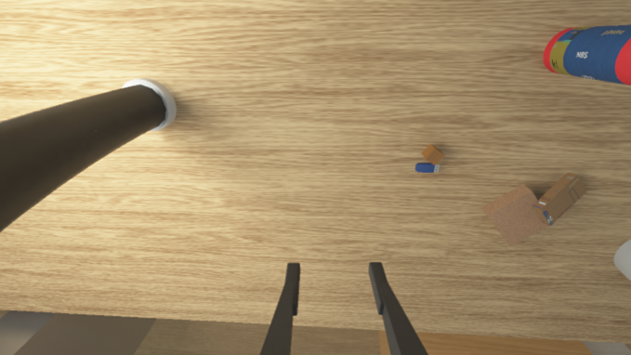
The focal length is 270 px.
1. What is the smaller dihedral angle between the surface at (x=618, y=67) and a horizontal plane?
90 deg
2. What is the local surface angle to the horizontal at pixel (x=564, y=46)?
90 deg
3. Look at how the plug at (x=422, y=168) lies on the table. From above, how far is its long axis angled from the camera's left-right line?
0 deg
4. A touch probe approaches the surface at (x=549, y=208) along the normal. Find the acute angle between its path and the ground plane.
70 deg
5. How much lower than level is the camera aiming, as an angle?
62 deg
